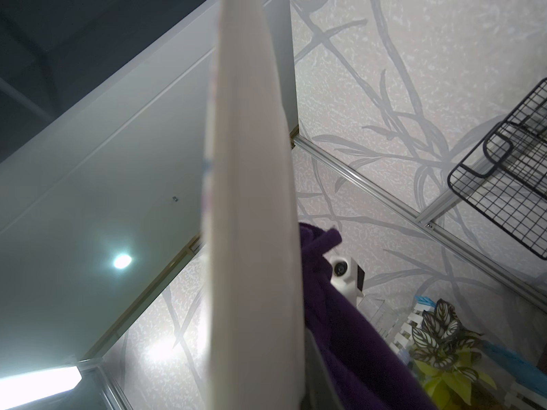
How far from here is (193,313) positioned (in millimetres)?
804

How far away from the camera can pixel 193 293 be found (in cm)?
82.9

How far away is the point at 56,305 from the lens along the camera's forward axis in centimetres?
189.4

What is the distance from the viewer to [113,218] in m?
1.835

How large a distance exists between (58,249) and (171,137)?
3.395 feet

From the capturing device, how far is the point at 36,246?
5.056ft

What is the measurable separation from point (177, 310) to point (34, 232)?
1.315 metres

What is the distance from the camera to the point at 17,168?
1.269 meters

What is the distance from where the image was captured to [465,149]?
49.3 centimetres

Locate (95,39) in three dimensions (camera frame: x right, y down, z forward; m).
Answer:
(-1.226, -1.066, 1.671)

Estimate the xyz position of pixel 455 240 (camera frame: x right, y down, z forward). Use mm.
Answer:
(585, 105, 706)

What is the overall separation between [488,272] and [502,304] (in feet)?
0.289

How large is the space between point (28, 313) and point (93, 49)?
70.85 inches

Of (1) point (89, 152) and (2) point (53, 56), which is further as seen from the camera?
(2) point (53, 56)

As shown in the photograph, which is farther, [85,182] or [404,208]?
[85,182]

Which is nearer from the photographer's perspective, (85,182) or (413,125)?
(413,125)

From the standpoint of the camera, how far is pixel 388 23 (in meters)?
0.436
